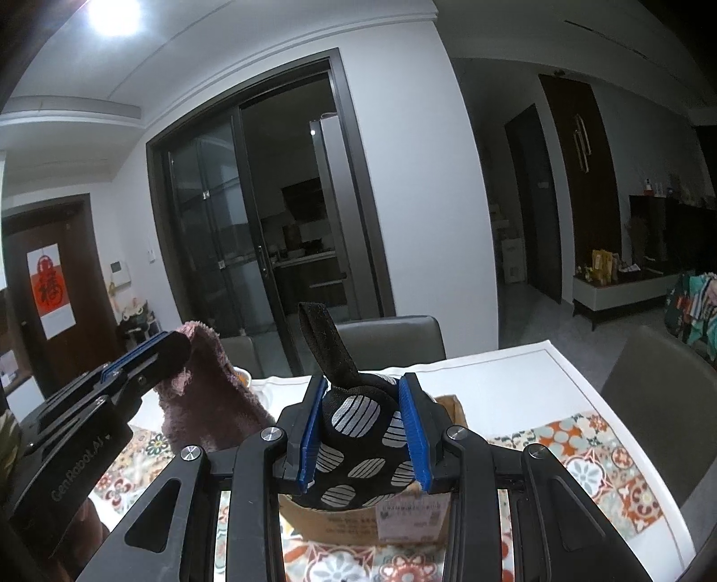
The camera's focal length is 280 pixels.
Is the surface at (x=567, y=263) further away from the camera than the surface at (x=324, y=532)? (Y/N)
Y
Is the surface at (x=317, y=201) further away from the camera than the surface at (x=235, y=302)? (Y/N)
Y
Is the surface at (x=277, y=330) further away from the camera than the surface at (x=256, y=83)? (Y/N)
Y
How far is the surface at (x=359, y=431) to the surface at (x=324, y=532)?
0.29 meters
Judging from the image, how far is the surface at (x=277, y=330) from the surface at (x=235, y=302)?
0.37 meters
